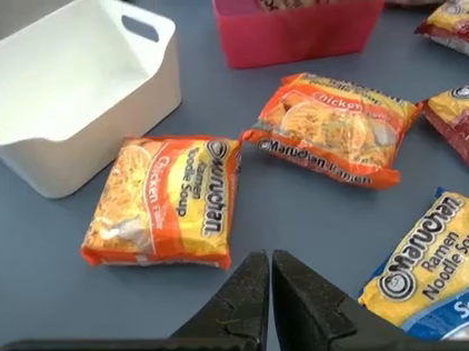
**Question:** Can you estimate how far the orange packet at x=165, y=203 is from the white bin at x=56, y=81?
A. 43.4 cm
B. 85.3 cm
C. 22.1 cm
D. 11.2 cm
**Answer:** C

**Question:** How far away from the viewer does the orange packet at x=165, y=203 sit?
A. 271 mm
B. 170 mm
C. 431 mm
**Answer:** A

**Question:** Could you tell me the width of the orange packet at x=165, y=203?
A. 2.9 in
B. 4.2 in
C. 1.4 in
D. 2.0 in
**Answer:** B

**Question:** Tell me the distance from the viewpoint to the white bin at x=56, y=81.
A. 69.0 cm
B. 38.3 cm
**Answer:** B

